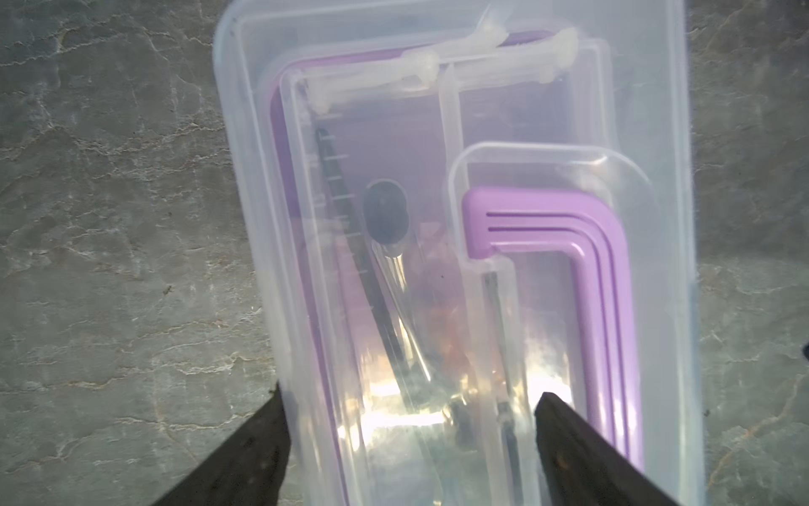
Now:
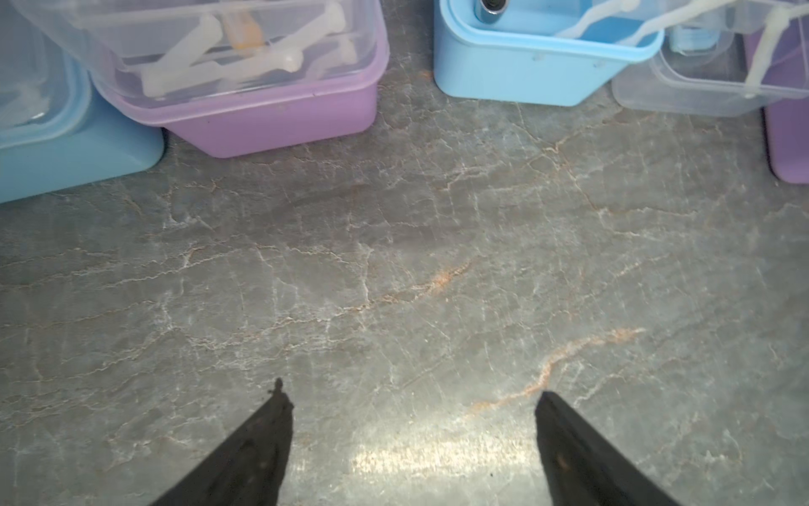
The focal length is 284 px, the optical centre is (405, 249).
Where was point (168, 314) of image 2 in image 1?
[45, 109]
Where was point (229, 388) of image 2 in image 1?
[130, 200]
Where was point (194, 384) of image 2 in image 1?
[88, 193]
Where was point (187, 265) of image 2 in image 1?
[60, 48]
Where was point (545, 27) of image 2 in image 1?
out of view
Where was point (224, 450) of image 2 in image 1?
on the gripper
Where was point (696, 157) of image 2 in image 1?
out of view
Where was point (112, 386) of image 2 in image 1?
out of view
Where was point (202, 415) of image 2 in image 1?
[103, 227]
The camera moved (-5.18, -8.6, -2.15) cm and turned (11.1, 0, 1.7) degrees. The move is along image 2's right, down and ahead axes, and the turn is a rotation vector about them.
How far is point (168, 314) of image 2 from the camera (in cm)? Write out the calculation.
Same point in image 1: (45, 109)
Lens distortion: small, but non-square pixels can throw off triangulation
Estimated depth ≈ 21.2 cm
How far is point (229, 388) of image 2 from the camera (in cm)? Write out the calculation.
Same point in image 1: (130, 200)
Lens distortion: small, but non-square pixels can throw off triangulation
Estimated depth ≈ 21.2 cm
